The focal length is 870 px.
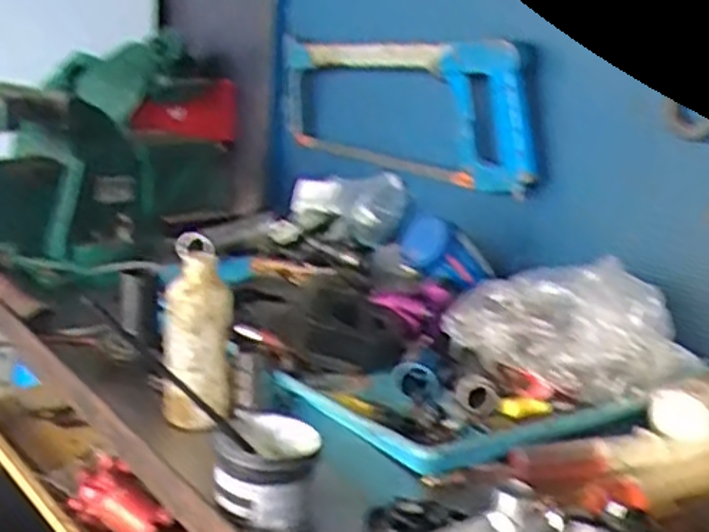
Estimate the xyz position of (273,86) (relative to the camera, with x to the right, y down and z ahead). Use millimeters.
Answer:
(-104, -230, 1117)

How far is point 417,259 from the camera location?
78.2 cm

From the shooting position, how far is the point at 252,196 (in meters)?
1.271

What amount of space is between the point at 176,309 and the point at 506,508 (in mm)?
242

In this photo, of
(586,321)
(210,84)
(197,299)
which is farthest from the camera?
(210,84)

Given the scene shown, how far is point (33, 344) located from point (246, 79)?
0.693 meters

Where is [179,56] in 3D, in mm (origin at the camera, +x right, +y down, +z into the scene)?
(-254, -303, 1250)

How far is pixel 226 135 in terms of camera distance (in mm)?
1335

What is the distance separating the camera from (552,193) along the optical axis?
2.578ft

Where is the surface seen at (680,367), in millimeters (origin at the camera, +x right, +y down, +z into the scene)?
(231, 72, 625)

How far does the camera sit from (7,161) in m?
0.847

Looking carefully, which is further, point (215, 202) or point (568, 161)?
point (215, 202)

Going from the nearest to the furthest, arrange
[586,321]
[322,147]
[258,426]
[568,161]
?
[258,426]
[586,321]
[568,161]
[322,147]

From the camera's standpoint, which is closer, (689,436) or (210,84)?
(689,436)

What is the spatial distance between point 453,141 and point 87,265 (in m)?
0.395

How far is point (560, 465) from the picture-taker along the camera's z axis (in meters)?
0.549

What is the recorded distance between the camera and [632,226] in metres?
0.728

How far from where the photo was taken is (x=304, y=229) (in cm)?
86.9

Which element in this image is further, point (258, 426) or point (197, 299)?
point (197, 299)

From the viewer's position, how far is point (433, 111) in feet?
2.897

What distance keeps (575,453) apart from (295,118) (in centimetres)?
65.2

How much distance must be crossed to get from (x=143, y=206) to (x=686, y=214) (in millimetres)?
550

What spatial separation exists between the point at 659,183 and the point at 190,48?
79.7 centimetres
